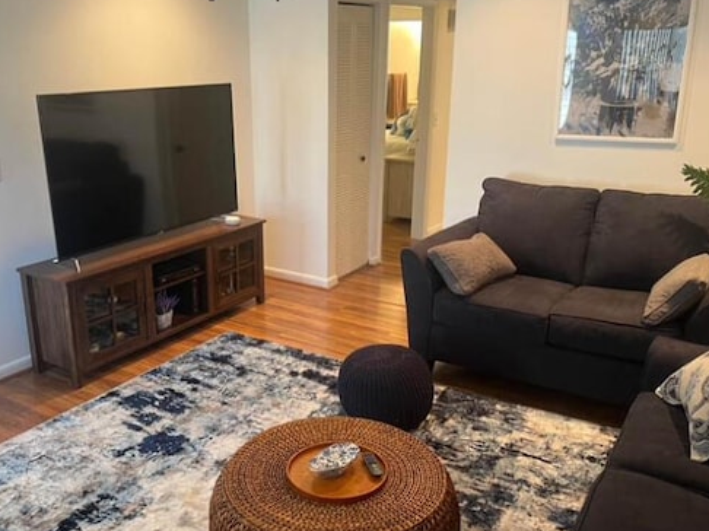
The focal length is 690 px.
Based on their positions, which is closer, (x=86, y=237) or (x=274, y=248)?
(x=86, y=237)

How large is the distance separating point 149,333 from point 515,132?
250 centimetres

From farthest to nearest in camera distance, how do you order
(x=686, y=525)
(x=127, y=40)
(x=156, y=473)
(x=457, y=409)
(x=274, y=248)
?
(x=274, y=248) → (x=127, y=40) → (x=457, y=409) → (x=156, y=473) → (x=686, y=525)

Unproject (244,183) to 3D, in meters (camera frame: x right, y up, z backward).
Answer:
(-0.83, 0.62, -5.19)

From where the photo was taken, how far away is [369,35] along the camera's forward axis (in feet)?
17.2

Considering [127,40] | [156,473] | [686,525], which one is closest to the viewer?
[686,525]

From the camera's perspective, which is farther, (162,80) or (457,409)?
(162,80)

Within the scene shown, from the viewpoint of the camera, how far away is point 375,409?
9.59 feet

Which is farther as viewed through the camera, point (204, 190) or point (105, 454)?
point (204, 190)

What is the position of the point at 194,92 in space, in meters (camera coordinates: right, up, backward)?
(-0.96, 1.04, -4.13)

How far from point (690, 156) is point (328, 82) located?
2.31 m

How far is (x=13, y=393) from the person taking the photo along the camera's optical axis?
11.3 feet

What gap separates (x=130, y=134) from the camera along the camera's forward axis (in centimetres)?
372

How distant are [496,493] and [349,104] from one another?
10.7 ft

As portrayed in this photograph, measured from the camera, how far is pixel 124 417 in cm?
317

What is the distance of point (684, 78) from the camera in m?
3.74

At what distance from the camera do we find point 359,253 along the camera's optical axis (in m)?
5.65

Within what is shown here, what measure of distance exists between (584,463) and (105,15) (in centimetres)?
339

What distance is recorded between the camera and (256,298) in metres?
4.83

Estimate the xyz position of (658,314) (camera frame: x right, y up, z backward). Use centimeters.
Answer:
(133, -21, -307)

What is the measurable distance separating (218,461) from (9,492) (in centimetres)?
81

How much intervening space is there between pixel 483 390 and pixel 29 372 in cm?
245

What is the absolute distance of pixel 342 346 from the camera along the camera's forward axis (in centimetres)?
413
